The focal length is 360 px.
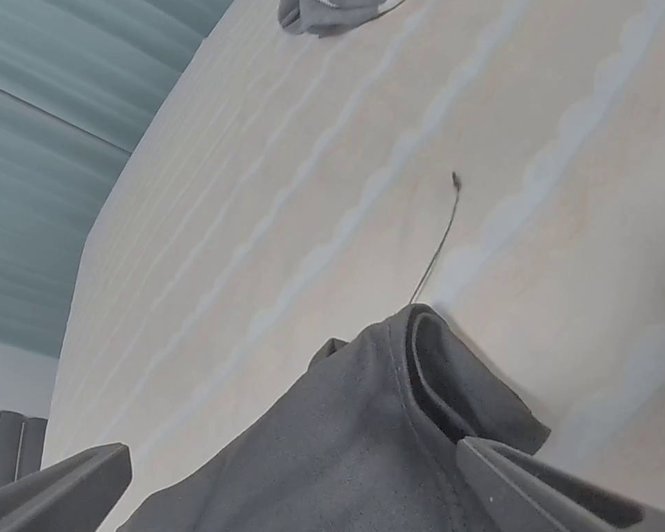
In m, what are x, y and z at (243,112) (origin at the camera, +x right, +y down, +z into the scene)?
(-0.105, -0.187, 0.405)

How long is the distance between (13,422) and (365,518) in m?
2.51

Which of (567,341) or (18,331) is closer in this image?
(567,341)

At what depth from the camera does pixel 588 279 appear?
115 mm

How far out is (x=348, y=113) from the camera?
250mm

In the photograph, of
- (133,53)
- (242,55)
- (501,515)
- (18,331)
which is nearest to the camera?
(501,515)

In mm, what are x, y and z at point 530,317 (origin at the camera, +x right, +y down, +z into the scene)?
(73, 18, 125)

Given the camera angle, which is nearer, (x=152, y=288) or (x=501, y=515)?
(x=501, y=515)

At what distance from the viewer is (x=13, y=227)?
1.37m

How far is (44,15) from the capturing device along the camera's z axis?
90.8 centimetres

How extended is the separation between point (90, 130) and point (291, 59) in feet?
4.52

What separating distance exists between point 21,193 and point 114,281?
1320 mm

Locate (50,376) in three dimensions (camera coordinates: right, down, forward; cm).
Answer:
(-185.6, 74.6, 188.5)

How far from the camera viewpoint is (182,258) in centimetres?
37.0

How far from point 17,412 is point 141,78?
6.700 feet

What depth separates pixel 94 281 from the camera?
2.451 ft

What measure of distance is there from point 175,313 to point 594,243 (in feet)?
1.10

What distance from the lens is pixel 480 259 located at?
0.480ft

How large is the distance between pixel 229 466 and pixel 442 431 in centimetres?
12.9

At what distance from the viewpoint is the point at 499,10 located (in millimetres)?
182

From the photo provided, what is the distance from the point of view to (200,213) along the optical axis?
38.1 centimetres

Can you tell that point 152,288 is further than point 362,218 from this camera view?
Yes

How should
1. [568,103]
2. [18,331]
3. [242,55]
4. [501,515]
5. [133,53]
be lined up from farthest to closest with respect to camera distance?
[18,331]
[133,53]
[242,55]
[568,103]
[501,515]
